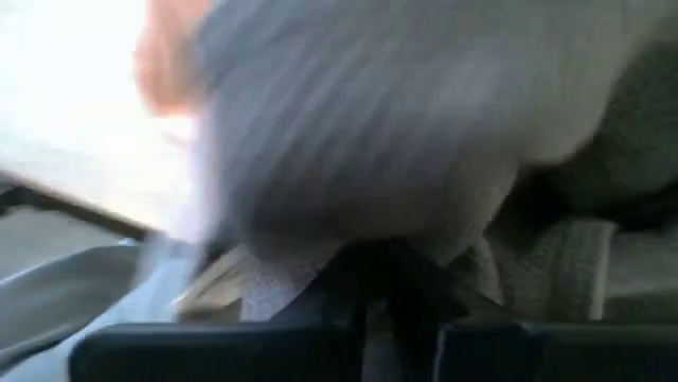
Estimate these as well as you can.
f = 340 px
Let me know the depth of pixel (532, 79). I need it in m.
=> Approximately 0.086 m.
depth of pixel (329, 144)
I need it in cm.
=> It's roughly 8.6 cm from the lens.
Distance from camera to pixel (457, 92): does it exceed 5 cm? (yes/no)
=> Yes.
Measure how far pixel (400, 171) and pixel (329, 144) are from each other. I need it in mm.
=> Estimated: 20 mm.
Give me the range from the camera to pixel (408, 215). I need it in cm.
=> Roughly 9.5 cm.
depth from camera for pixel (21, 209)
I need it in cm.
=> Around 31.5 cm.
